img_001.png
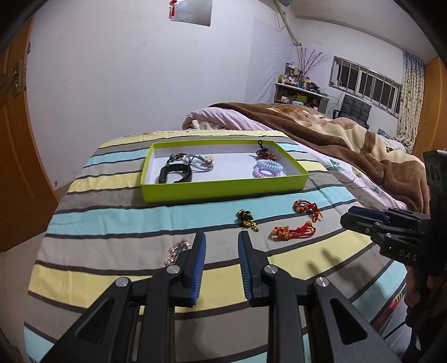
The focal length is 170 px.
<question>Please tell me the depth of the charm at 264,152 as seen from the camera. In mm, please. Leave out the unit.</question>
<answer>354</answer>
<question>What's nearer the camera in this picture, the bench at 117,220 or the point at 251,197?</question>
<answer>bench at 117,220</answer>
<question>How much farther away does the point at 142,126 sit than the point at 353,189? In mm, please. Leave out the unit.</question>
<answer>710</answer>
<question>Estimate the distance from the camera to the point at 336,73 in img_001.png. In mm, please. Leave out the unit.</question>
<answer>1629</answer>
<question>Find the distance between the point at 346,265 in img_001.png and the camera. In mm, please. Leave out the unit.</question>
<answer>172</answer>
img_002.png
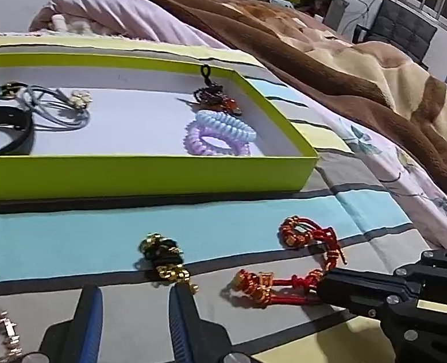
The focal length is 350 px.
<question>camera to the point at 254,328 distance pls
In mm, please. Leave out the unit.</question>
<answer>170</answer>
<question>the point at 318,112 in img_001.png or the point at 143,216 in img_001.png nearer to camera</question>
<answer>point at 143,216 in img_001.png</answer>
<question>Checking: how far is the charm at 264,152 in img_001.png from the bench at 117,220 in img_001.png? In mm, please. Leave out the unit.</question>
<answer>306</answer>
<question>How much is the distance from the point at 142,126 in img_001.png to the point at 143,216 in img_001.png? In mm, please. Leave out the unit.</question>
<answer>1207</answer>
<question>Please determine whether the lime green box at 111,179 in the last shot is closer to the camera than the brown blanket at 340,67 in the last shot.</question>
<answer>Yes.</answer>
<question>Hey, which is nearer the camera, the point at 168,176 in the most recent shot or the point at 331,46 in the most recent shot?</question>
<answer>point at 168,176 in the most recent shot</answer>
